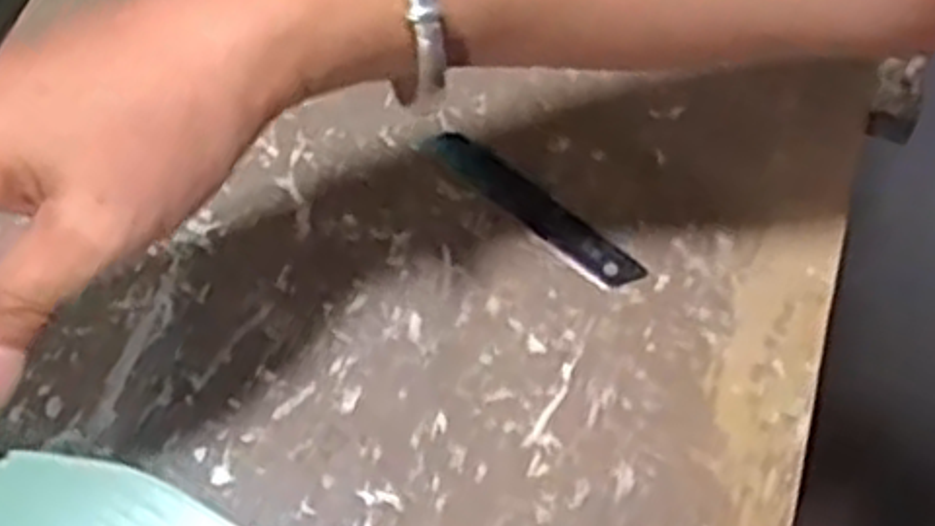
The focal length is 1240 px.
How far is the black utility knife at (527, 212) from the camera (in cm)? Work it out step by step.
Opposite edges: (434, 136), (633, 283)
Actual span across the line of sight ~ 9.8 cm
Span in pixels = sqrt((633 - 434)**2 + (283 - 136)**2) = 247 px
Depth = focal length * actual span / span in pixels = 1240 * 9.8 / 247 = 49.2 cm
